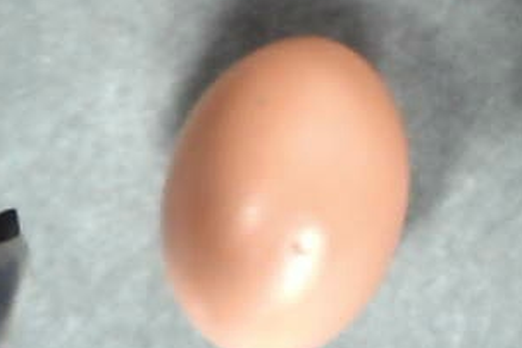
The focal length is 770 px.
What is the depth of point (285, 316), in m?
0.131
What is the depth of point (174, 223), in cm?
13.8
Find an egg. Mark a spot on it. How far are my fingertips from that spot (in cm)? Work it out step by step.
Where the fingertips would meet: pixel (297, 230), depth ≈ 13.4 cm
Egg: pixel (290, 169), depth ≈ 12.7 cm
Forward = object depth − fingertip depth = 12.7 − 13.4 = -0.7 cm
Right of the fingertips ≈ -0.1 cm
Down from the fingertips ≈ -1.1 cm
Straight-line distance = √(forward² + right² + down²) = √((-0.7)² + (-0.1)² + (-1.1)²) = 1.3 cm
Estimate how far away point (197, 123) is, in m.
0.138
